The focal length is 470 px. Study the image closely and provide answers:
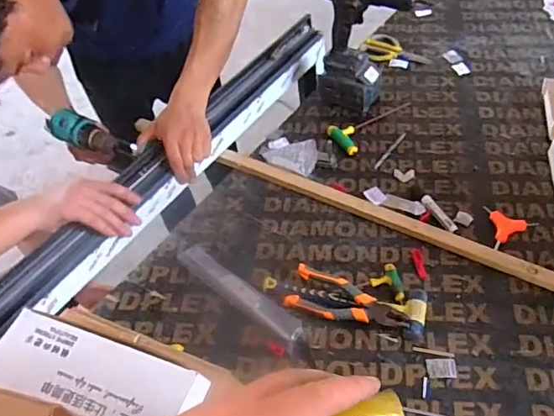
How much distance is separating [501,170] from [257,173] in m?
0.474

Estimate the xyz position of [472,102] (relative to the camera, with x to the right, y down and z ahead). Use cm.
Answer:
(43.0, -22.6, 102.7)

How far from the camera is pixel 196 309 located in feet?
2.473

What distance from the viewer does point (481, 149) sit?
92.9cm

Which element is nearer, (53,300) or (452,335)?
(452,335)

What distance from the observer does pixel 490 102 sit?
1024mm

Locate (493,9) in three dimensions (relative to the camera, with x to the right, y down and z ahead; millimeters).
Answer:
(577, -516, 1267)

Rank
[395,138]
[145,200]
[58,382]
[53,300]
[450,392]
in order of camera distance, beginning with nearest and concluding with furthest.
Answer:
[58,382] < [450,392] < [53,300] < [145,200] < [395,138]

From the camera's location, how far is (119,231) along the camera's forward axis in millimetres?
790

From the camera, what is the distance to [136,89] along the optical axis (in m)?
1.376

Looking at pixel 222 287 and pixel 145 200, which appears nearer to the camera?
pixel 222 287

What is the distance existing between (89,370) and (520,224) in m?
0.690

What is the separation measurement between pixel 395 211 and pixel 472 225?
0.139m

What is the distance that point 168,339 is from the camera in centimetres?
73.8

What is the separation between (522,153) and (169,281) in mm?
713

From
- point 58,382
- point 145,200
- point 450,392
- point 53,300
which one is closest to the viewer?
point 58,382

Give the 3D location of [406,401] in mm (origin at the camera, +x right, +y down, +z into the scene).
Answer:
(182, 271, 614)

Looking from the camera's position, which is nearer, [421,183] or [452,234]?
[452,234]

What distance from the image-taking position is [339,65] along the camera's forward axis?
101.0cm

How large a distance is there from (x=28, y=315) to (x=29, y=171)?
6.303 ft

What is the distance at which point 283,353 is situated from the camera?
0.674m

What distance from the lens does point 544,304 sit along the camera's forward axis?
2.267 feet

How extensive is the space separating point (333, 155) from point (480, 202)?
29.6cm
